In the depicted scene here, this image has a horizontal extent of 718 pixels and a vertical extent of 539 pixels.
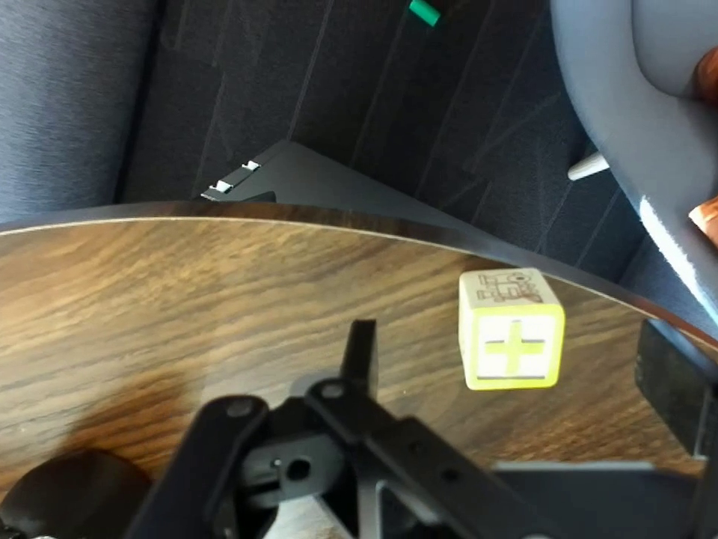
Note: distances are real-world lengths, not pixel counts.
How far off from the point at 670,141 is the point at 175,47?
0.960 metres

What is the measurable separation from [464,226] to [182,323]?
106.4 cm

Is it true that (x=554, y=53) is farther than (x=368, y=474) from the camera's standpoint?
Yes

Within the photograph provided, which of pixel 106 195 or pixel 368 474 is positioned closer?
pixel 368 474

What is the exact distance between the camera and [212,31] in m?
1.152

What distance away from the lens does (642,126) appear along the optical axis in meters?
0.747

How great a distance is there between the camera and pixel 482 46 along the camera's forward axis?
111.9 centimetres

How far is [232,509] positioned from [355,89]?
1159 mm

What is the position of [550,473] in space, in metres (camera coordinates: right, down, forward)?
(0.033, 0.035, 0.092)

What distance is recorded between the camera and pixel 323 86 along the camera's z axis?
1172mm

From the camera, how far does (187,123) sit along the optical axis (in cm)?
122.6

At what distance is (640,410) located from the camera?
21.0 cm

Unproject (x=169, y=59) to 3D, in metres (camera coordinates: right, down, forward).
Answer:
(-0.389, -0.434, 1.179)

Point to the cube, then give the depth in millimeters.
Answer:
(514, 329), 168 millimeters

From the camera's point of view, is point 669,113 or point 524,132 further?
point 524,132

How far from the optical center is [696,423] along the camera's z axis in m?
0.125

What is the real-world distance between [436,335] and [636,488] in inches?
4.69

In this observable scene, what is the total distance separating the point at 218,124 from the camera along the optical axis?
1.222m
